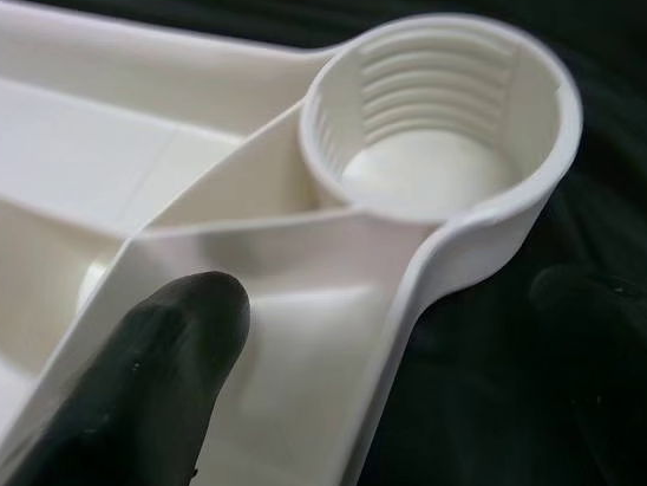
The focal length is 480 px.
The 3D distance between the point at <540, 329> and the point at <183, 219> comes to 8.1 cm.
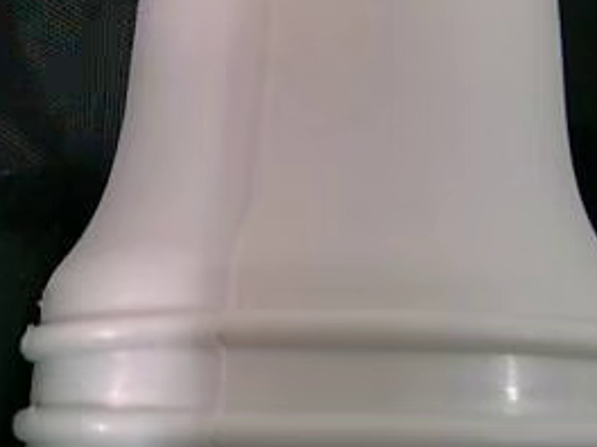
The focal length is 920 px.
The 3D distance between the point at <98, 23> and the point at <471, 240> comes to 5.3 cm.
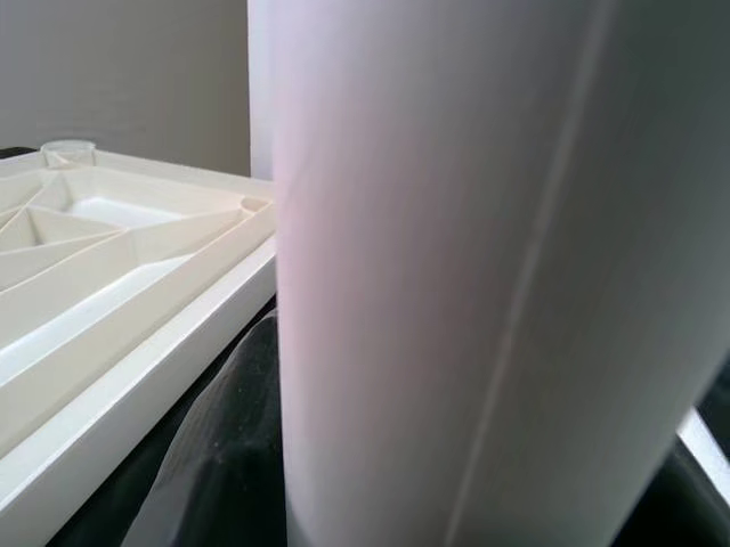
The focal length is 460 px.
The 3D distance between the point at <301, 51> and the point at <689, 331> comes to 5.8 cm.
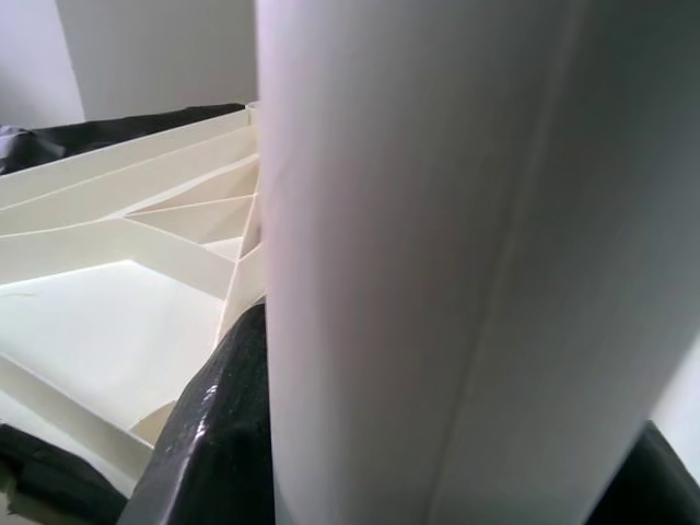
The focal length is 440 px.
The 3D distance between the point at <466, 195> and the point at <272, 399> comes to 3.8 cm.
